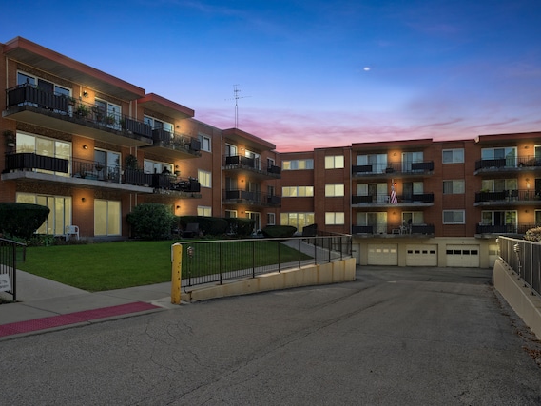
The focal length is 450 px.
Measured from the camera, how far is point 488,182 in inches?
1805

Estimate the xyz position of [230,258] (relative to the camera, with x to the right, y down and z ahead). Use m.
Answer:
(-1.11, 1.53, 12.57)

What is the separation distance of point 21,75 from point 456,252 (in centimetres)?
4072

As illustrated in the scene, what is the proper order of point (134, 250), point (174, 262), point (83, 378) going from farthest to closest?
1. point (134, 250)
2. point (174, 262)
3. point (83, 378)

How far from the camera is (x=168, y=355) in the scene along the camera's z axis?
20.6 feet

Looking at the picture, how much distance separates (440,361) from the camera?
6.26m

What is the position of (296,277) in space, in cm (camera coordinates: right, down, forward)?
(91, 265, 1621)

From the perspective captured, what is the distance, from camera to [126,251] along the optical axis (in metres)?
19.0

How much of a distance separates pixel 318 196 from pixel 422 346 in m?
43.5

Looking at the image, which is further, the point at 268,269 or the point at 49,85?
the point at 49,85

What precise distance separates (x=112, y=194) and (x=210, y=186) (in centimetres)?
1190

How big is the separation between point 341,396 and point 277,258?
1046cm

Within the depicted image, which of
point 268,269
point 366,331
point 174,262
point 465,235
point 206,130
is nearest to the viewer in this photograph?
point 366,331

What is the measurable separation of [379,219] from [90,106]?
32.4 metres

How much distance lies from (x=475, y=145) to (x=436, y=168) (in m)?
4.28

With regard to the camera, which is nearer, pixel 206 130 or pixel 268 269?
pixel 268 269

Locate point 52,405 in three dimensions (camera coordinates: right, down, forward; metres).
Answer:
(-2.16, 2.01, 4.46)

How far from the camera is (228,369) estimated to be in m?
5.70

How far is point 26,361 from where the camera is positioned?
227 inches

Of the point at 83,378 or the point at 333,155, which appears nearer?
the point at 83,378

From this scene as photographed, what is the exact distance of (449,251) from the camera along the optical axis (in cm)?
4625

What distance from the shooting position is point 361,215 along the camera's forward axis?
4885 cm

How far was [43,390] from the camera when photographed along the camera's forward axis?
4.84 meters
